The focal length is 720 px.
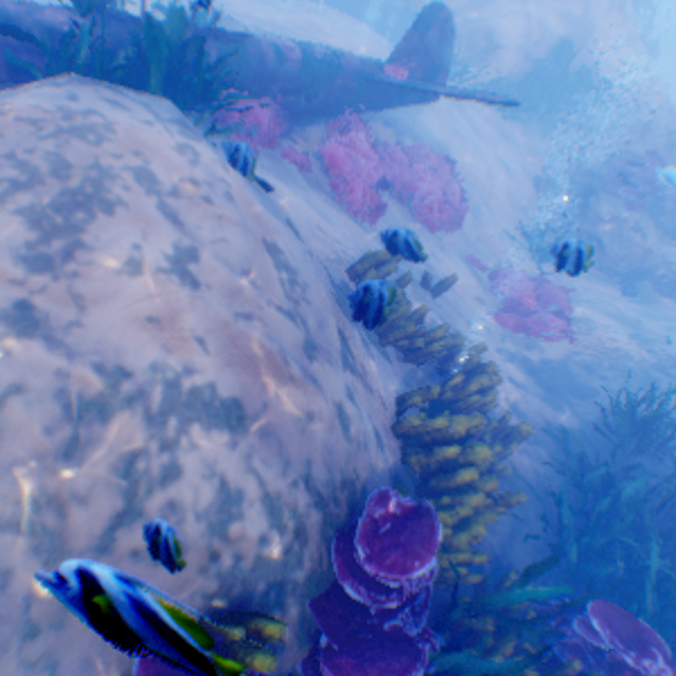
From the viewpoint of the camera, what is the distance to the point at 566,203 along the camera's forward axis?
61.6 ft

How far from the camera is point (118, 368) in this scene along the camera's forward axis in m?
4.87

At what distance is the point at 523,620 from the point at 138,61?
304 inches

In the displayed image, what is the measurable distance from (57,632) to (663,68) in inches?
2517

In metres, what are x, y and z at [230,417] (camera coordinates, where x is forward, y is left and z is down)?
(5.31, 0.79, 0.60)

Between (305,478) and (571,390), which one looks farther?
(571,390)

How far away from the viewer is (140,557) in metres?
4.79

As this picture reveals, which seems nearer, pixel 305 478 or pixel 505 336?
pixel 305 478

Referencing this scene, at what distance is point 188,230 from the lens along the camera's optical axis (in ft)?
18.7

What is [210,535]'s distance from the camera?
5.05 meters

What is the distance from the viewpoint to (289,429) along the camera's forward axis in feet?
18.7

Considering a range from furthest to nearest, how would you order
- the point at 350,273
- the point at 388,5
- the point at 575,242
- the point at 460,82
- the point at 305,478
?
the point at 388,5
the point at 460,82
the point at 350,273
the point at 575,242
the point at 305,478

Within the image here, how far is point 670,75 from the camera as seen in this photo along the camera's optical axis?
55.1 m

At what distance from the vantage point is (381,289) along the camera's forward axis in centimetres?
701

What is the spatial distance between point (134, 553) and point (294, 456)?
1.45 m

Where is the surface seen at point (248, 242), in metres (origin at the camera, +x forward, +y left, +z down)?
(6.07, 0.75, -0.80)

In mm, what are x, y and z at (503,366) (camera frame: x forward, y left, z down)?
(12019, -2753, 481)

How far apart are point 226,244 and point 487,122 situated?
52.2 feet

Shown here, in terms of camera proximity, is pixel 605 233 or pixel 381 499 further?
pixel 605 233

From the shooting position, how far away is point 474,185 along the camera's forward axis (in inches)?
660

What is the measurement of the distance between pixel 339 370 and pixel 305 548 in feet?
5.46

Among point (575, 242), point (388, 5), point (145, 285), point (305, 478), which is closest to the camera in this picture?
point (145, 285)

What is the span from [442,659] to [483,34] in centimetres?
1979
